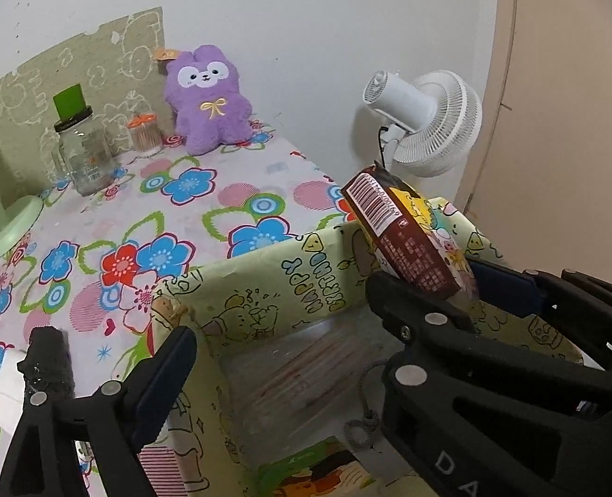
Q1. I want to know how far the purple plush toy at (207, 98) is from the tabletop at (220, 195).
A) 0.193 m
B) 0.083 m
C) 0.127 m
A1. A) 0.193 m

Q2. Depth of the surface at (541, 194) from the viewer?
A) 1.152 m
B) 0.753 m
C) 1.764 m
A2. B) 0.753 m

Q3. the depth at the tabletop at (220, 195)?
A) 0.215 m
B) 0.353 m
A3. B) 0.353 m

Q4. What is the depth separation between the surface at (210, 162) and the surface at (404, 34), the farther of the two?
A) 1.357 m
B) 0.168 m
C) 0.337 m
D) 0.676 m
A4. B) 0.168 m

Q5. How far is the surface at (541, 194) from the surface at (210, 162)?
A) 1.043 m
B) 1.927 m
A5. A) 1.043 m

